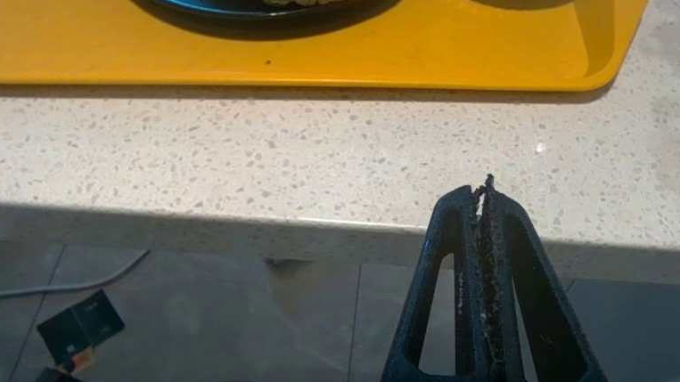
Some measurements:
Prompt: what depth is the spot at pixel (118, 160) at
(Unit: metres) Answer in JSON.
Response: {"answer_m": 0.296}

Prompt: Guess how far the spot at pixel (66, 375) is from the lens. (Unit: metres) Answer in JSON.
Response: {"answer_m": 1.057}

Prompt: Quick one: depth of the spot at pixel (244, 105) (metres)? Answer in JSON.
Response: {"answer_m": 0.313}

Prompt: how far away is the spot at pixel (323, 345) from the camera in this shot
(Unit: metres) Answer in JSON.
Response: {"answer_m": 1.112}

